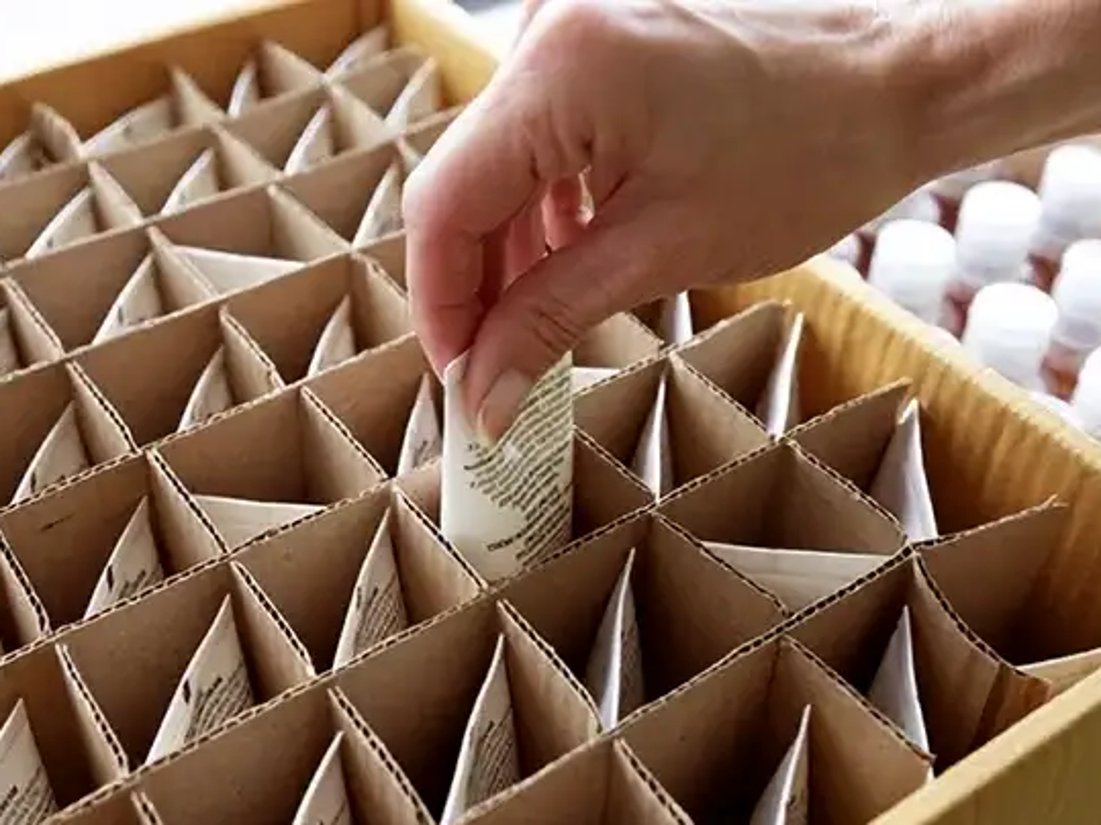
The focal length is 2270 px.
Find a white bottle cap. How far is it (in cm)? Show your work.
Position in the image: (1075, 197)
Opposite edges: (1044, 258), (1099, 150)
Size in pixels = √((1099 − 1044)² + (258 − 150)²) = 121 px
Actual size ≈ 3.5 cm
Depth = focal length × actual size ÷ size in pixels = 2270 × 3.5 ÷ 121 = 65.7 cm
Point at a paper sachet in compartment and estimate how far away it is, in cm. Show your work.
Position in the image: (509, 476)
Opposite edges: (491, 580), (564, 356)
Size in pixels = √((564 − 491)² + (580 − 356)²) = 236 px
Actual size ≈ 5.2 cm
Depth = focal length × actual size ÷ size in pixels = 2270 × 5.2 ÷ 236 = 50.0 cm
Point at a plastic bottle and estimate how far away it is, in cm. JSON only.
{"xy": [1089, 307], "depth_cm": 61.8}
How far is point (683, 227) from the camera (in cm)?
46.7
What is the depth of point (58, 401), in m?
0.559
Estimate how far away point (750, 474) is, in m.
0.536
